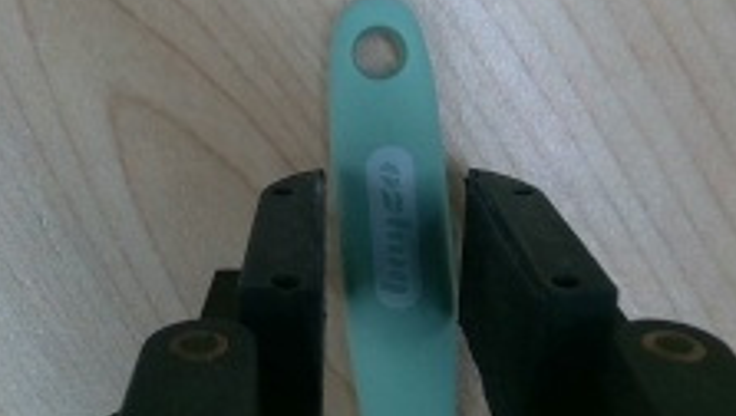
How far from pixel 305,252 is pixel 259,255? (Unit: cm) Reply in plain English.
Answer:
As the crow flies, pixel 259,255 to pixel 305,252 is 0.5 cm.
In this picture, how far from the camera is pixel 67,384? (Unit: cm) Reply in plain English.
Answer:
Pixel 67,384 sits 11.8 cm from the camera.
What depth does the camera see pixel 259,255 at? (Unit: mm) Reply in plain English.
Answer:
Relative to the camera, pixel 259,255 sits at a depth of 77 mm.
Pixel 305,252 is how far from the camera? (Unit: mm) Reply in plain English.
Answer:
Looking through the camera, pixel 305,252 is about 78 mm away.
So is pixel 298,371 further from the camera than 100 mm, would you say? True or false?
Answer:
False
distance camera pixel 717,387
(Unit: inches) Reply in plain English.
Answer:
In camera coordinates, pixel 717,387 has a depth of 2.6 in.
